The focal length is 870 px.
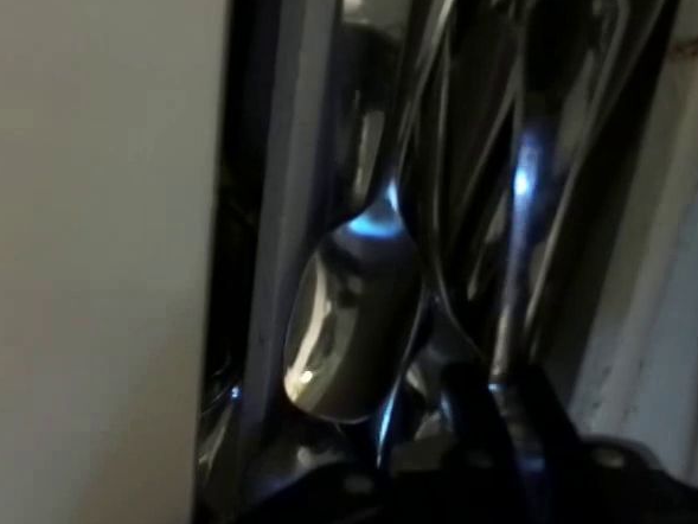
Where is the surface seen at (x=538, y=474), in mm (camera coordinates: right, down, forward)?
(29, 33, 133)

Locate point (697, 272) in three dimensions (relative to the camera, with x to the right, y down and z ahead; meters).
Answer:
(0.074, 0.002, 0.186)

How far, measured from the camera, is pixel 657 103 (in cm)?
16.8

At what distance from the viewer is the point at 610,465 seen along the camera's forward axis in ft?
0.407

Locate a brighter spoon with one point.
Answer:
[349,320]

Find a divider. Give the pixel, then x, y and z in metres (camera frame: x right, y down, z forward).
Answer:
[674, 142], at (0.062, -0.023, 0.168)

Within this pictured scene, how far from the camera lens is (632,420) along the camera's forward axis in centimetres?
19.6

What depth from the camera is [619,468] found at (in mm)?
124

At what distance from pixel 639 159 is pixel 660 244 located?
2.0 cm

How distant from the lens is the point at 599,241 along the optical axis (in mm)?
178

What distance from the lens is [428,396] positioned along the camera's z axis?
0.179 meters

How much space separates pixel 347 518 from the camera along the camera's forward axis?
0.361 feet

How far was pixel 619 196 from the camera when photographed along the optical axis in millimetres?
174
